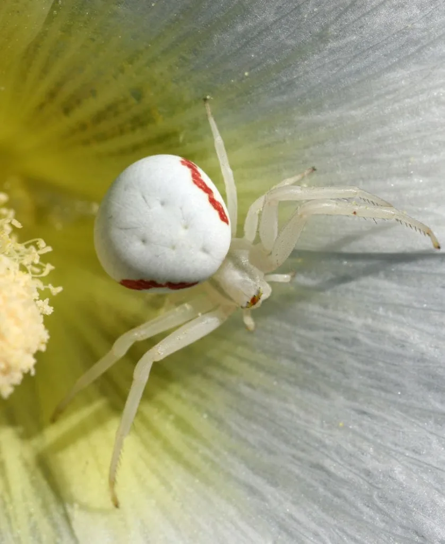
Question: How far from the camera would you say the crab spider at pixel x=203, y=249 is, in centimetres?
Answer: 5.6 cm

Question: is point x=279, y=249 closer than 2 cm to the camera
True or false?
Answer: false

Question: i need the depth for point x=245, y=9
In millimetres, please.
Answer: 57 mm

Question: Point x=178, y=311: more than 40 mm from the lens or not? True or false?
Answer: true

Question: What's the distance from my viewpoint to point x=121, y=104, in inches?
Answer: 2.4 in

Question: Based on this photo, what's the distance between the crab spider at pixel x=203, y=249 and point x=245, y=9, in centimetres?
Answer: 1.1 cm

